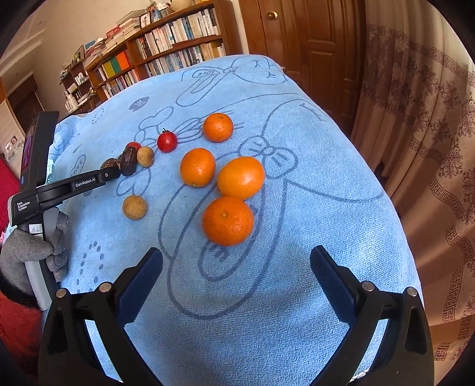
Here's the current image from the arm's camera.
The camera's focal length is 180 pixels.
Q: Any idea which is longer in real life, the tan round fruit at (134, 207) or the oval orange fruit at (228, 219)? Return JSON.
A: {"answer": "oval orange fruit"}
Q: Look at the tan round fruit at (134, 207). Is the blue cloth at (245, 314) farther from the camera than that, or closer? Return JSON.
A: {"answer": "closer"}
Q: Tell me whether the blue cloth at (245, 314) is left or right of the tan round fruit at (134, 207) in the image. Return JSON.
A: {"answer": "right"}
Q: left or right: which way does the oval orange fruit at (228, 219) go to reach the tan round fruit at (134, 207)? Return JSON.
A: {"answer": "left"}
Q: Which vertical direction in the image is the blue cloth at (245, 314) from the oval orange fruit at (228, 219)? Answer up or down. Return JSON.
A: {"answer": "down"}
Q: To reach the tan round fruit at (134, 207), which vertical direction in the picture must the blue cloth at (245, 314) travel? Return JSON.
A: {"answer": "up"}
